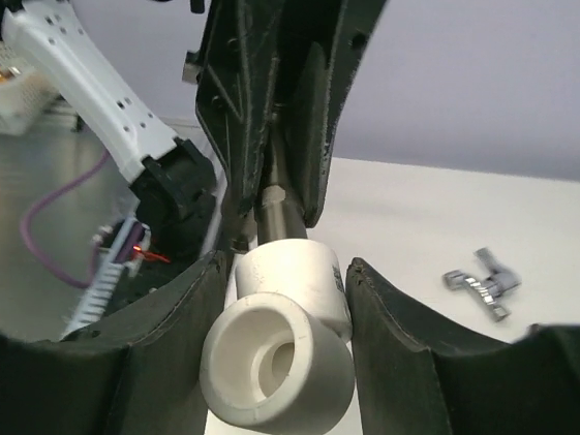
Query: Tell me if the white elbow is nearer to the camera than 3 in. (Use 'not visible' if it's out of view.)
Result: No.
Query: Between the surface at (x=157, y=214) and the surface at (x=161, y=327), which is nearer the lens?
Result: surface at (x=161, y=327)
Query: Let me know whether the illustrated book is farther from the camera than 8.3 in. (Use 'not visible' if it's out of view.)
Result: not visible
